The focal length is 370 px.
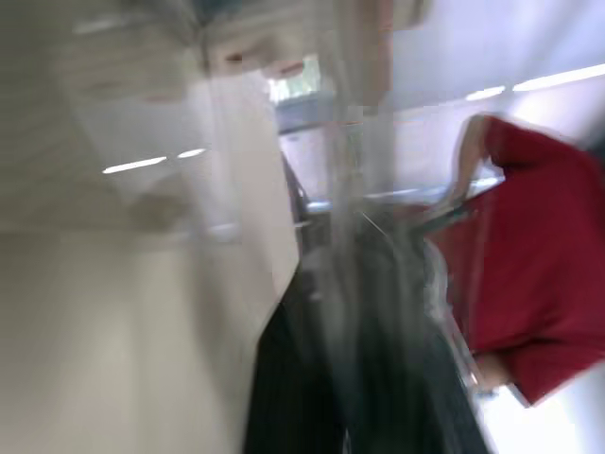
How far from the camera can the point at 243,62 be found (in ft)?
0.840

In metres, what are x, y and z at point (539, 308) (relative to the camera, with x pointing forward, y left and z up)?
(0.852, -0.549, -0.186)

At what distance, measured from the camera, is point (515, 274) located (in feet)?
2.798

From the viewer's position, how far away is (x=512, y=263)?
0.854m

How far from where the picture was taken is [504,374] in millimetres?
873

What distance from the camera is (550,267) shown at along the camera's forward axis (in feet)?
2.790

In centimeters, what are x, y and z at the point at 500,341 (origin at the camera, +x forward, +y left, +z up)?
(86.4, -46.5, -26.6)

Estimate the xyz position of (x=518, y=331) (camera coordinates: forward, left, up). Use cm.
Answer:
(85.9, -50.5, -24.0)

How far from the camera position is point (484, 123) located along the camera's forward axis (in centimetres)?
89.7

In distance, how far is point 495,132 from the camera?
2.943ft

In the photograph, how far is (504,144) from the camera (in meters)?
0.897

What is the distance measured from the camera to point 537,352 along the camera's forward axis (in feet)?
2.838
